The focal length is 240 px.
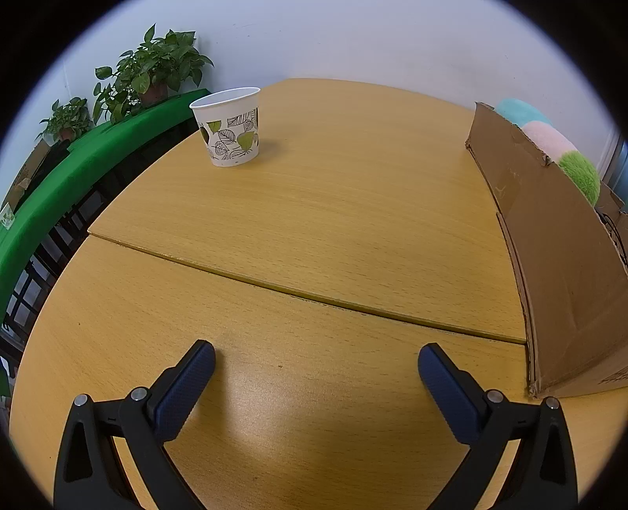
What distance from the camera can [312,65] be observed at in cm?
56.7

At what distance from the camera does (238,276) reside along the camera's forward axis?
0.457 feet

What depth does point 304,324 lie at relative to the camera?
122 millimetres

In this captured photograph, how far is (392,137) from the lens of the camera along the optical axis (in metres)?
0.27

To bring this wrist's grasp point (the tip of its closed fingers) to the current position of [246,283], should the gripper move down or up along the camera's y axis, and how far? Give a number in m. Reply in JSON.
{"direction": "up", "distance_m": 0.028}

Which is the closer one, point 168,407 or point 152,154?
point 168,407

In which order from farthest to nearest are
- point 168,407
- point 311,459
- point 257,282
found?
point 257,282, point 311,459, point 168,407

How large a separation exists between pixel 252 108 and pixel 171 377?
0.22 meters

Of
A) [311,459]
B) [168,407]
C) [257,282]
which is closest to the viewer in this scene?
[168,407]

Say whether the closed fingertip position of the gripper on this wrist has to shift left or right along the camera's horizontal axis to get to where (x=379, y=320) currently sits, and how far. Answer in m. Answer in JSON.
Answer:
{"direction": "right", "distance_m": 0.034}

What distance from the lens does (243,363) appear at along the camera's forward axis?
110mm

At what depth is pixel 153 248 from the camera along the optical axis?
0.505 feet

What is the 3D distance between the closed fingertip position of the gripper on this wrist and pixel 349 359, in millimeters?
27

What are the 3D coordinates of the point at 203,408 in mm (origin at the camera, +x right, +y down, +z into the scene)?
(-54, 66, 95)

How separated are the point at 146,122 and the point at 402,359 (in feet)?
2.79

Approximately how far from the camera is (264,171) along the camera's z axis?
207 millimetres

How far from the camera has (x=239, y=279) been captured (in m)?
0.14

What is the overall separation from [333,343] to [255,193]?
0.13 m

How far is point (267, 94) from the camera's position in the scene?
431 mm

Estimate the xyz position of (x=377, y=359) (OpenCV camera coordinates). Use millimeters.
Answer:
(31, 43, 111)

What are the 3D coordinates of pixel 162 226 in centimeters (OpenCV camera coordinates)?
(-12.6, -3.7, 16.7)

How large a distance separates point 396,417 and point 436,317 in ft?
0.20

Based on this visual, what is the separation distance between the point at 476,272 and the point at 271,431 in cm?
15.6

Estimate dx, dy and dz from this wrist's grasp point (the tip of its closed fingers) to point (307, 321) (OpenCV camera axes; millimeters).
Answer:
(-4, -9, -7)

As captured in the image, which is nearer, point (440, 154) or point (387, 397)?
point (387, 397)

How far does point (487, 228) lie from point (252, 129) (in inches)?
9.09

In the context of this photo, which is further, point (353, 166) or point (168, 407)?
point (353, 166)
